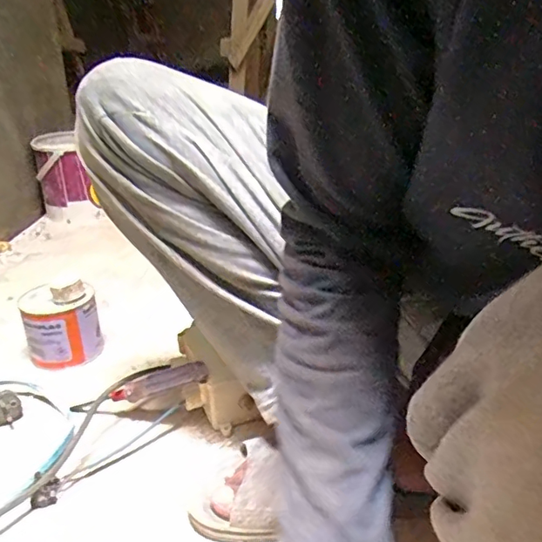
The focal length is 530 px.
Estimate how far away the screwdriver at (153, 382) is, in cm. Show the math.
Opposite edges: (110, 397), (207, 368)
Physical size across the view ≈ 11.5 cm
Apparent size = √((207 - 110)² + (397 - 368)²) = 101 px
Distance = focal length × physical size / apparent size = 530 × 11.5 / 101 = 60.3 cm
